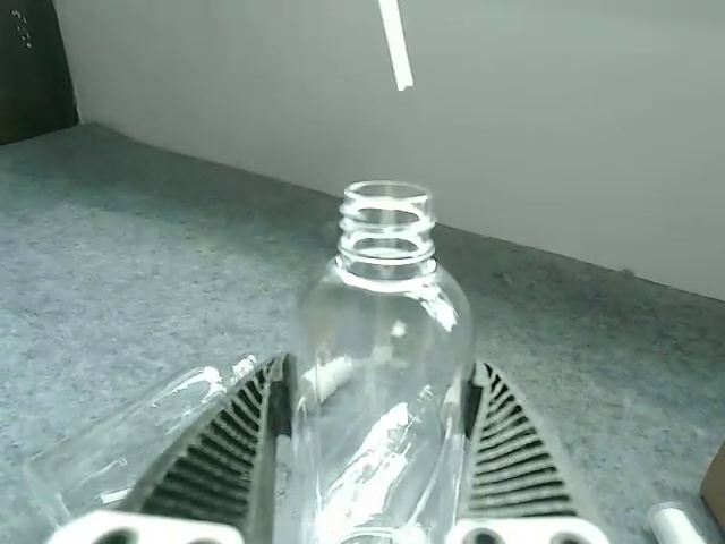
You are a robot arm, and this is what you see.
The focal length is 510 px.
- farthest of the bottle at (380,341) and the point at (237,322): point at (237,322)
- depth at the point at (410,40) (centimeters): 44.3
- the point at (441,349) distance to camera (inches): 4.2
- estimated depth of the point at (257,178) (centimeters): 56.7
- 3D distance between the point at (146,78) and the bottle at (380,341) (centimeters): 61.7
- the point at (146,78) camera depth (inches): 23.7
